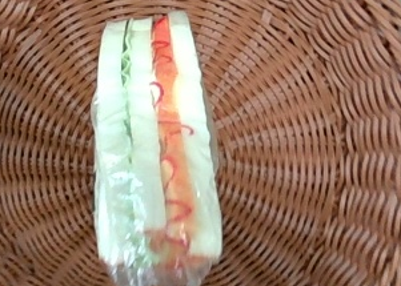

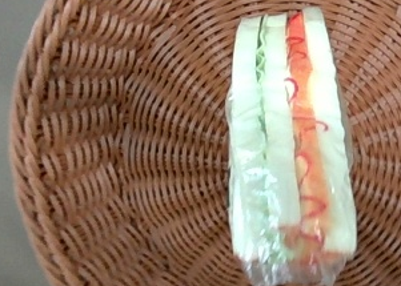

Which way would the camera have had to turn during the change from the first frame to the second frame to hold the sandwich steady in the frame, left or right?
Right.

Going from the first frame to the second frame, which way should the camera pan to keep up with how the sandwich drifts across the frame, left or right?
Right.

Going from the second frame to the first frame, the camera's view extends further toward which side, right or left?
Right.

